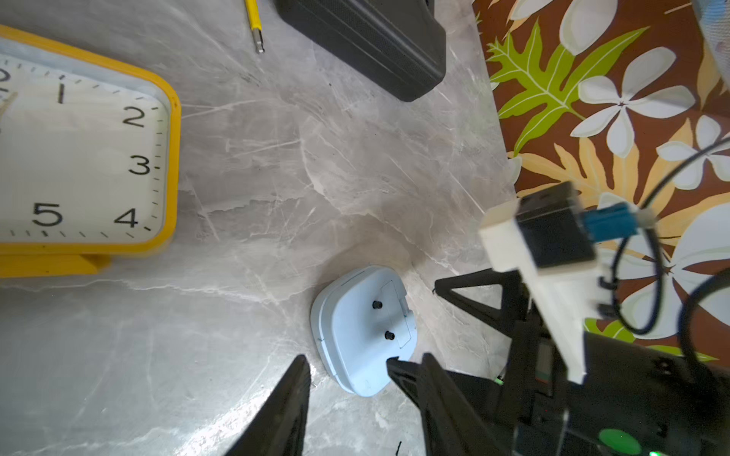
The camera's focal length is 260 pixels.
(1) Which way, left or right, is the correct direction to pan the camera to centre the clock?
Solution: Left.
(2) Would you disagree or agree with calling it a mistake to say the clock is right of the gripper from the camera's view?
Solution: Agree.
